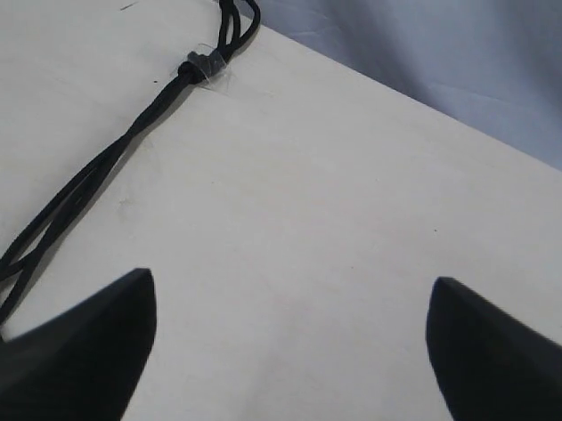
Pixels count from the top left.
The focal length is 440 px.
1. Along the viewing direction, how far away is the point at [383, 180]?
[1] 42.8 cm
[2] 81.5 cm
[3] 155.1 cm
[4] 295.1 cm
[1]
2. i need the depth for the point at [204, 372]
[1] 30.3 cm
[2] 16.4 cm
[1]
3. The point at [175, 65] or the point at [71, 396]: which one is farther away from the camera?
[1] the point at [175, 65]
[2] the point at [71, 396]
[1]
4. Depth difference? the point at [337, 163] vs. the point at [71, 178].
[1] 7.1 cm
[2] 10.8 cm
[1]
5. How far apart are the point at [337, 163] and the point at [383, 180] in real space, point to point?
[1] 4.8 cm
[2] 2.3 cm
[1]
